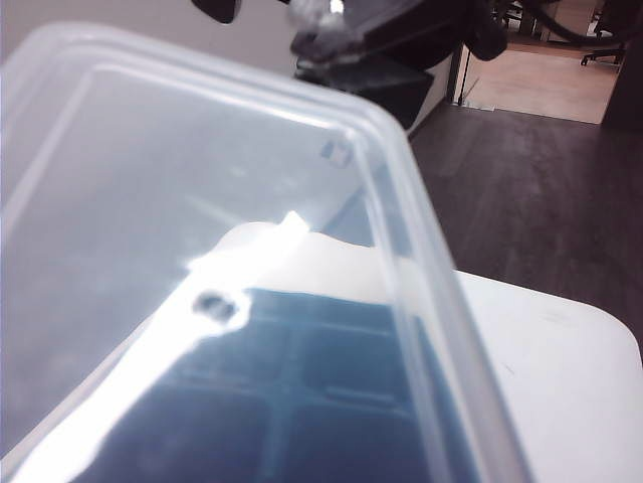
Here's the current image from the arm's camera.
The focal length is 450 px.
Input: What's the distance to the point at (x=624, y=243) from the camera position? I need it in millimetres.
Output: 1782 mm.
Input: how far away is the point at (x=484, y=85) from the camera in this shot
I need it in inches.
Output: 133.2 in.
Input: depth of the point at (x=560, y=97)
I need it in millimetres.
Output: 3171 mm.
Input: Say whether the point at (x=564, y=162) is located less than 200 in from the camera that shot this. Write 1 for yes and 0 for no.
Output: 1
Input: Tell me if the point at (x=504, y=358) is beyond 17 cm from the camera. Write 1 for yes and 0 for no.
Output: 1
